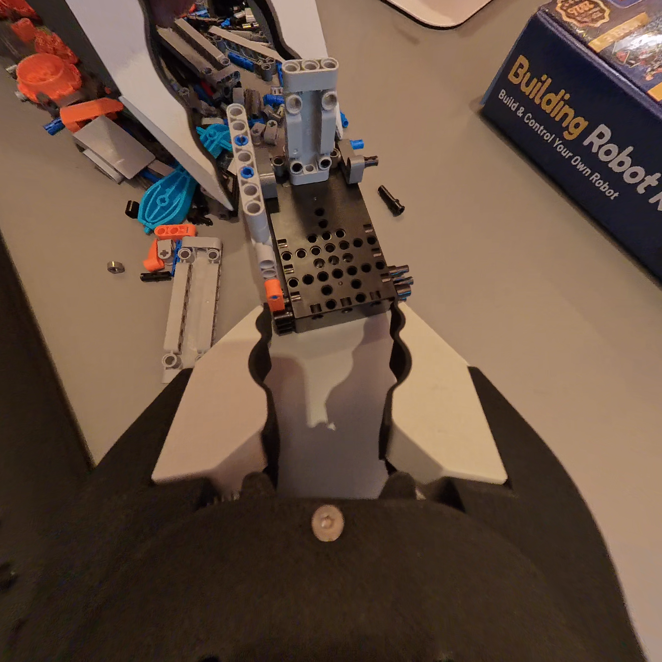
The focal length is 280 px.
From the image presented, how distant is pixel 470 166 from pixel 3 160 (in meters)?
0.325

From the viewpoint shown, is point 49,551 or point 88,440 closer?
point 49,551

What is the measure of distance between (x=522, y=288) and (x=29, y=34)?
1.366 feet

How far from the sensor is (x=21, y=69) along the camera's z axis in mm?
193

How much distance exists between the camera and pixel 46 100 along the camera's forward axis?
0.622ft

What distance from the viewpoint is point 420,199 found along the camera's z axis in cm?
19.5

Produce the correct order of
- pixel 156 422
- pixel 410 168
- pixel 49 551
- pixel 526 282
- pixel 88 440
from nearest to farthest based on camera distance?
pixel 156 422
pixel 49 551
pixel 88 440
pixel 526 282
pixel 410 168

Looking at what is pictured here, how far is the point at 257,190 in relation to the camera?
0.367ft

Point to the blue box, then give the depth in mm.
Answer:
[587, 118], 168 mm

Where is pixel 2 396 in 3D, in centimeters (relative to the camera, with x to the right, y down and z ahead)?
(-15.5, 3.1, 13.1)

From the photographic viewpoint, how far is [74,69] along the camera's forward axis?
7.96 inches

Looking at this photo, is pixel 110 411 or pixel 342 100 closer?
pixel 110 411

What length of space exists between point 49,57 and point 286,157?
212 mm

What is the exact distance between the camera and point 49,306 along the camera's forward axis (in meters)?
0.161

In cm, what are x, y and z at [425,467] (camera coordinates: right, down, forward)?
(2.2, 3.2, 6.5)

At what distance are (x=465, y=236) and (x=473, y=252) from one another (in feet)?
0.042

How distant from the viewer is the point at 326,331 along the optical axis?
0.543 feet

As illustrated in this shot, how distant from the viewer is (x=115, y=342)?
157 millimetres
